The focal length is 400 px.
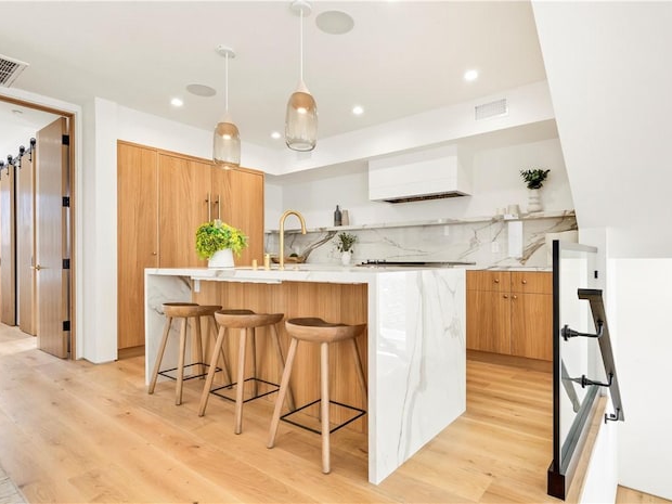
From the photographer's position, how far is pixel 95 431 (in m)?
2.21

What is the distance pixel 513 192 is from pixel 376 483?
3.47m

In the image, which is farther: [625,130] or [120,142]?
[120,142]

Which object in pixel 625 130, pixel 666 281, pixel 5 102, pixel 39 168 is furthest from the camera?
pixel 39 168

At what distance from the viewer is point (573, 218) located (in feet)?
12.5

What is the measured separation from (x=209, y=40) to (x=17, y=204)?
458 centimetres

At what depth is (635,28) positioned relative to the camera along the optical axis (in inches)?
59.5

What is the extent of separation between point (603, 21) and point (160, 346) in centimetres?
307

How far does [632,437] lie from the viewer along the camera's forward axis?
2346 millimetres

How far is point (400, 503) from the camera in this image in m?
1.58

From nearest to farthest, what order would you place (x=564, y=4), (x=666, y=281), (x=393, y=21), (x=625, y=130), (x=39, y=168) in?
(x=564, y=4)
(x=625, y=130)
(x=666, y=281)
(x=393, y=21)
(x=39, y=168)

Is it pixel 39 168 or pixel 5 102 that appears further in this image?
pixel 39 168

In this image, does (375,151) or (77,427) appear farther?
(375,151)

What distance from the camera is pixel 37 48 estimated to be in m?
2.92

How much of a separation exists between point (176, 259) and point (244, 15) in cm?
273

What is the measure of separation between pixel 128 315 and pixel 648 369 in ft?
13.8

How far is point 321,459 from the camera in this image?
1.92 m

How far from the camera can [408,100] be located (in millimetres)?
3857

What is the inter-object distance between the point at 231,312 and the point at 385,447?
1202 millimetres

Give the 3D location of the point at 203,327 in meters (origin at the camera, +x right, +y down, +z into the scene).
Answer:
(-1.06, 0.60, 3.16)

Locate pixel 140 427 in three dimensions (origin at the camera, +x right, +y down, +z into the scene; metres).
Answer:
(-1.12, 1.00, 2.27)

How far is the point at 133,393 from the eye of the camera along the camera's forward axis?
284 cm

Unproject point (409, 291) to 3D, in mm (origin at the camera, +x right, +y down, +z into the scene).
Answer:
(359, 191, 1949)
